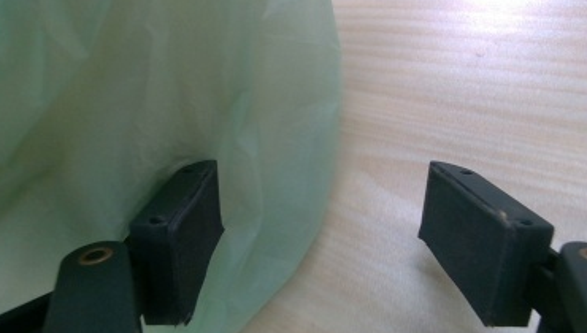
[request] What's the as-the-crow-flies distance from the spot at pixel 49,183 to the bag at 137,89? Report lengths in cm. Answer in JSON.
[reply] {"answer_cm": 2.9}
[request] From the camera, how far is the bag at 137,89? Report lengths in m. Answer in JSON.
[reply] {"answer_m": 0.078}
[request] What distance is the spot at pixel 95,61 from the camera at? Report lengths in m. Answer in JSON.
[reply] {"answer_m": 0.070}
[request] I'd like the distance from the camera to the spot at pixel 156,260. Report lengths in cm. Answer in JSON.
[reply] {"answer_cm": 6.7}
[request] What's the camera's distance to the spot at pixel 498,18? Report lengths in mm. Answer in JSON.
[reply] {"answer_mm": 157}
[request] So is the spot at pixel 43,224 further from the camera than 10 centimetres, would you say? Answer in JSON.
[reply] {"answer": false}
